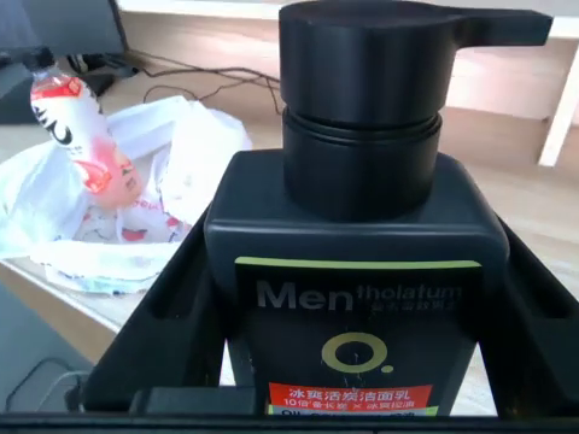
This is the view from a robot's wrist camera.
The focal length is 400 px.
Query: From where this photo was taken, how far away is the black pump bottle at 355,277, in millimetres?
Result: About 85 mm.
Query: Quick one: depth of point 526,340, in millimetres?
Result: Roughly 74 mm from the viewpoint.
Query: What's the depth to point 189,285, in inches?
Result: Roughly 3.7 in.
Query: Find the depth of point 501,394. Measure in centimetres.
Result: 8.5 cm or so.
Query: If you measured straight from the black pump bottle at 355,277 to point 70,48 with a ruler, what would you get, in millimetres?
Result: I'd say 766 mm.
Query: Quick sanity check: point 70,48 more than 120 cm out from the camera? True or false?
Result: False.
